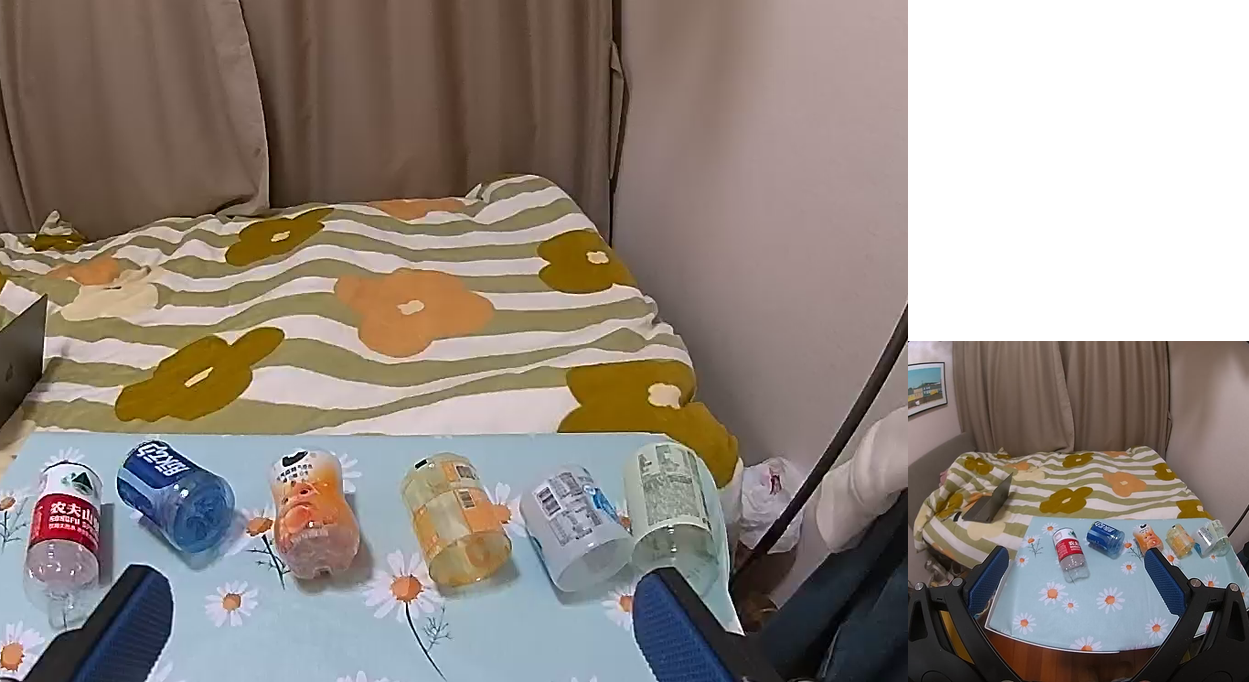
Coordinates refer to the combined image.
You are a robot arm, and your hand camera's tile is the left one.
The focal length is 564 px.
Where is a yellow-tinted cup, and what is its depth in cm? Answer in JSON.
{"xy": [456, 520], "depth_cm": 36.8}
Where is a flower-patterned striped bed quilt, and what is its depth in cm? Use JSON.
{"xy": [306, 324], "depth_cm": 94.4}
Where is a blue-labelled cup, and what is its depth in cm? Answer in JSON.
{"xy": [174, 495], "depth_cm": 39.4}
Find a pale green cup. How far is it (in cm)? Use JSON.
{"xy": [673, 511], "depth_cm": 35.3}
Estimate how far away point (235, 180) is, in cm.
143.2
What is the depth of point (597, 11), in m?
1.124
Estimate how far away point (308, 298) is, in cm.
100.1
